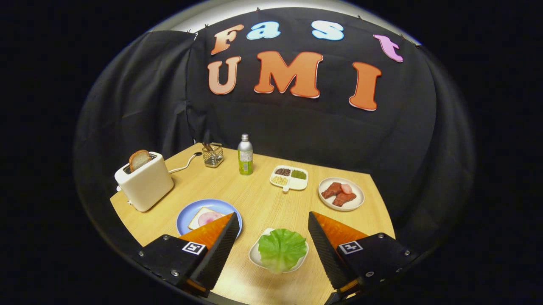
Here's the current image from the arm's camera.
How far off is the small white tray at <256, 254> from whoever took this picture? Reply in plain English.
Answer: Maybe 26.2 cm.
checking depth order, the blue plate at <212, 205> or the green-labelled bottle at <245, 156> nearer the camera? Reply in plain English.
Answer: Pretty sure it's the blue plate.
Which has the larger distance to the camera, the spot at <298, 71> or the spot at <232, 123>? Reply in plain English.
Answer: The spot at <232, 123>, it's more distant.
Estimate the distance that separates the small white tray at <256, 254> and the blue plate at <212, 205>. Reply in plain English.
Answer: Just about 22.6 cm.
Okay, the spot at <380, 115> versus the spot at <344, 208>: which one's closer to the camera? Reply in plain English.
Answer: The spot at <344, 208> is closest.
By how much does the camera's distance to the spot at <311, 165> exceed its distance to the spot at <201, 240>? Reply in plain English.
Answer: It's 65.2 cm farther away.
